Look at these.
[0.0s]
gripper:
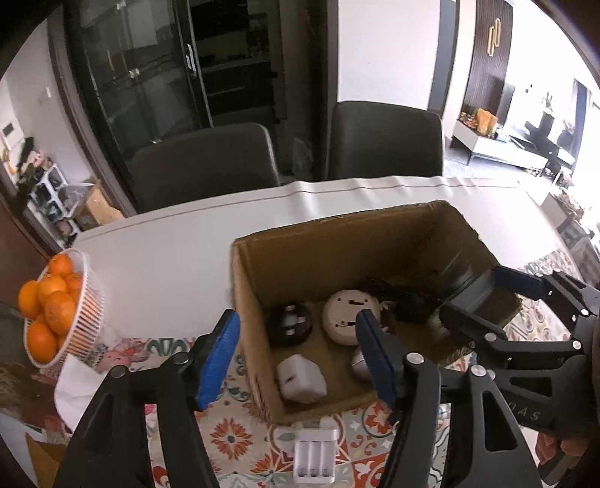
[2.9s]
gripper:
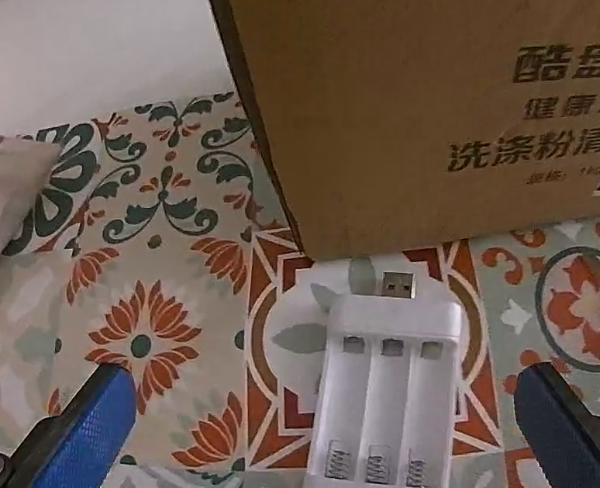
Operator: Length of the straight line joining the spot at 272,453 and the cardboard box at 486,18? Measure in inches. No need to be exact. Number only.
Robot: 6
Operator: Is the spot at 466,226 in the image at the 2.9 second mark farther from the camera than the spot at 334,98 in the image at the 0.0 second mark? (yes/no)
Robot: no
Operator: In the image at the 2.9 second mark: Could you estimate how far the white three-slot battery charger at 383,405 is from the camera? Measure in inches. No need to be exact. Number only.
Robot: 6
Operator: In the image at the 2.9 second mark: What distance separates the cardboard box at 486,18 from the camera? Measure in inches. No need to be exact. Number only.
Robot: 4
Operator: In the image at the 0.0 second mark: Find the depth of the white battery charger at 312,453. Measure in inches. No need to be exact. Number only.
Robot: 7
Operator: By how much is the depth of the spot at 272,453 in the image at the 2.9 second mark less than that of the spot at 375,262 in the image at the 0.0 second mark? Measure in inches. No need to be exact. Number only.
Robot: 4
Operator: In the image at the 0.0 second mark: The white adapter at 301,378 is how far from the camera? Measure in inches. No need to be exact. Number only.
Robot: 8
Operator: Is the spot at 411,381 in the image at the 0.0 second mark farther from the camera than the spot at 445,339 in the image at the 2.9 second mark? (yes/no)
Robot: no
